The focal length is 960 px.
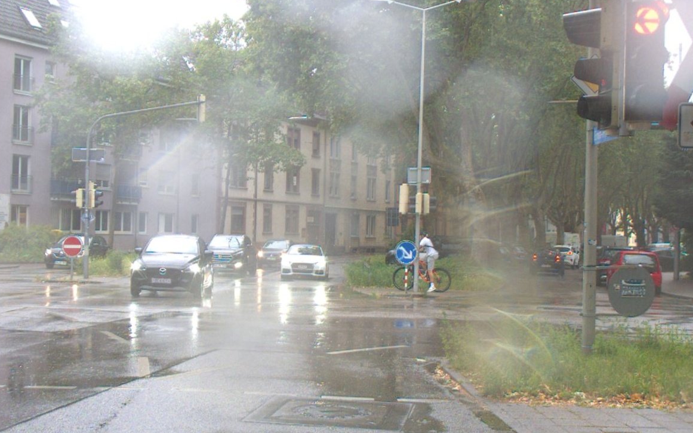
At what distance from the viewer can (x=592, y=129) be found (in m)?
7.42

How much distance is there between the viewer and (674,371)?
1036 centimetres

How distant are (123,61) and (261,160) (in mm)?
13870

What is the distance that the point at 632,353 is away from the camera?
1144 centimetres

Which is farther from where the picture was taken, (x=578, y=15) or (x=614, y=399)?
(x=614, y=399)

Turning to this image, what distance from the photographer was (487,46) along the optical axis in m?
34.6

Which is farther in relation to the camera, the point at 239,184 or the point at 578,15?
the point at 239,184

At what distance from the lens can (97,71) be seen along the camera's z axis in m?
51.9

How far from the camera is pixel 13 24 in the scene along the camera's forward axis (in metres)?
54.7

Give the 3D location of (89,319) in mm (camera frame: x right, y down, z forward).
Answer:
(-7908, 3038, 29290)

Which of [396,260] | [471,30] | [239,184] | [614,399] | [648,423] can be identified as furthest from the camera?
[239,184]

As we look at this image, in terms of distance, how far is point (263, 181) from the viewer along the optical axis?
7816 centimetres

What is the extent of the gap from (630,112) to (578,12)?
82cm

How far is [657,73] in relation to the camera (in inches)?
281

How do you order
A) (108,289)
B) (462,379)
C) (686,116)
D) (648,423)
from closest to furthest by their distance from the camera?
(686,116)
(648,423)
(462,379)
(108,289)

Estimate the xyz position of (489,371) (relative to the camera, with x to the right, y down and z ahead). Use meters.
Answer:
(1.41, 1.46, 9.61)

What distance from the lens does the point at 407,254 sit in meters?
27.8

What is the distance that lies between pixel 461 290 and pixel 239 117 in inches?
1374

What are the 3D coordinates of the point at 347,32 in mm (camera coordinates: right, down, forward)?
(34, -6548, 36214)

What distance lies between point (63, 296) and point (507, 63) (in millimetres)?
20392

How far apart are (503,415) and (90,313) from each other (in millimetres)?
22850

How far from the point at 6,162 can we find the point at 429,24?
31.2 meters

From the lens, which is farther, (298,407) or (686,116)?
(298,407)
